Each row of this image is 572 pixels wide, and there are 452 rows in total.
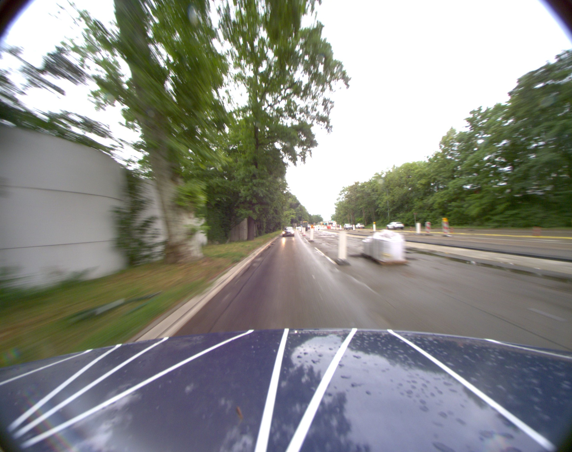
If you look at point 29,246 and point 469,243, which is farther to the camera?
point 469,243

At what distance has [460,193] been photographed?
31459mm

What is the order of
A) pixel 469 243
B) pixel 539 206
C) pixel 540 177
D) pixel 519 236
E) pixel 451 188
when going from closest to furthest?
pixel 469 243 → pixel 519 236 → pixel 540 177 → pixel 539 206 → pixel 451 188

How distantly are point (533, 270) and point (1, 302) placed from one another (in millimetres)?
14220

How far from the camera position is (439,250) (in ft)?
37.1

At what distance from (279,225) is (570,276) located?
5384 cm

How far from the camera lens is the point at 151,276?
6.29m

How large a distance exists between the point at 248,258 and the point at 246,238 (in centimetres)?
1584

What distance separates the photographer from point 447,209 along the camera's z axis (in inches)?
1429

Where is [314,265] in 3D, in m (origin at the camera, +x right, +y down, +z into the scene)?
(1.15, 1.57, 8.50)

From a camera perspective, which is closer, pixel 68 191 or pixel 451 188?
pixel 68 191

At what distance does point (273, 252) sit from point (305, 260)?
3.50 metres

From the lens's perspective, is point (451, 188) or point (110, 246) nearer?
point (110, 246)

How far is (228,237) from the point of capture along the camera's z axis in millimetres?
20480

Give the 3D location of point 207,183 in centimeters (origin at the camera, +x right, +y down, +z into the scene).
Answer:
(-840, -476, 2127)

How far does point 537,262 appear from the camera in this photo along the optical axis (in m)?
7.38

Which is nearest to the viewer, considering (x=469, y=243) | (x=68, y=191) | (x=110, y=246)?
(x=68, y=191)

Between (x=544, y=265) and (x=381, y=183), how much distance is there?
4070 centimetres

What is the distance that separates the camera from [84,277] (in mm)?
6018

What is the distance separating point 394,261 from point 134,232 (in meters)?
10.1

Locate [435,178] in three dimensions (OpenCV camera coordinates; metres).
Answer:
(27.53, -9.27, 37.28)

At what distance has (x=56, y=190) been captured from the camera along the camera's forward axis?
5571 millimetres

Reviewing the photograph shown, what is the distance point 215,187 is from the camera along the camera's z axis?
22.4 meters
